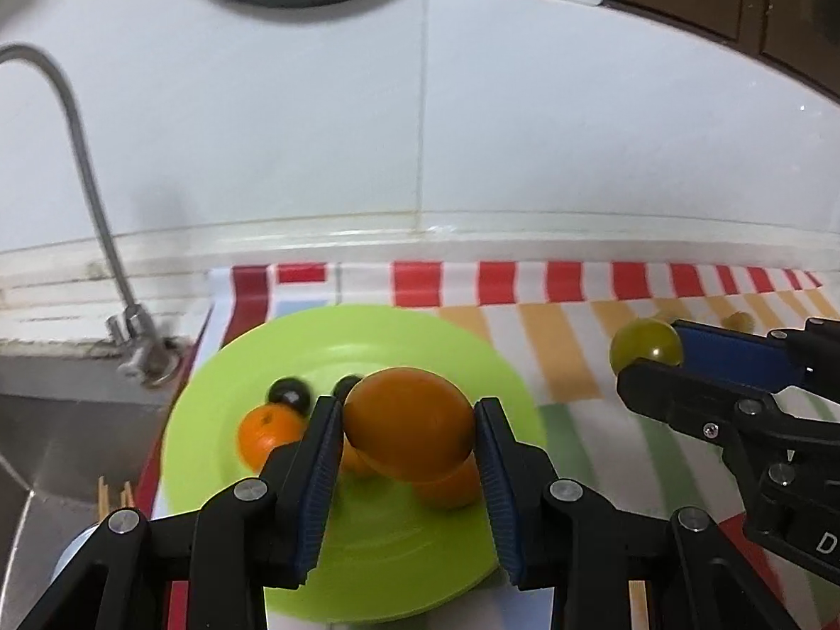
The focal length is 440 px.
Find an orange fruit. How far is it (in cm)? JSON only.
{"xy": [410, 423], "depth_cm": 10.7}
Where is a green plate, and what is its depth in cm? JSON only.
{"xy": [394, 557], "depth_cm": 18.3}
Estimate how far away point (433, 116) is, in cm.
30.8
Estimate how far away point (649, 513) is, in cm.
20.3
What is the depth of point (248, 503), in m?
0.071
